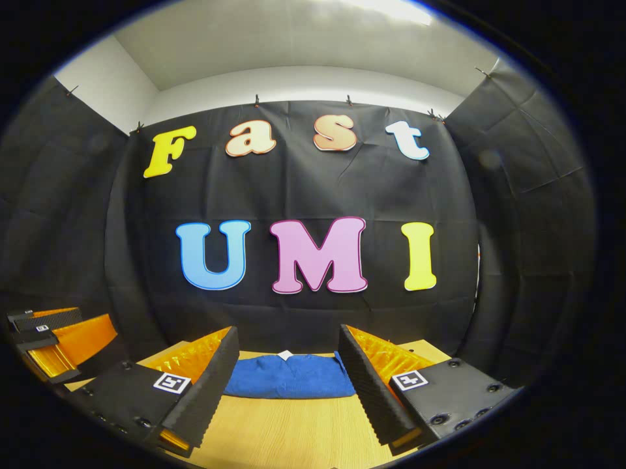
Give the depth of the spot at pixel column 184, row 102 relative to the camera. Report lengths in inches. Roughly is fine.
approx. 39 inches
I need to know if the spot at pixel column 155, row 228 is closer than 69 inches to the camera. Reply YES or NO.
YES
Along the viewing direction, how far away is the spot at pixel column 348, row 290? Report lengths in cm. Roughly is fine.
approx. 78 centimetres
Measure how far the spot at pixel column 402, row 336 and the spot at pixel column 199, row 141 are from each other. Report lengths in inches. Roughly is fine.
approx. 54 inches
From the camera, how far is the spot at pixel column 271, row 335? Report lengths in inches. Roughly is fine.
approx. 30 inches
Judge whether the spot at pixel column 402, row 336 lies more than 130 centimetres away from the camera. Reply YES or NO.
NO
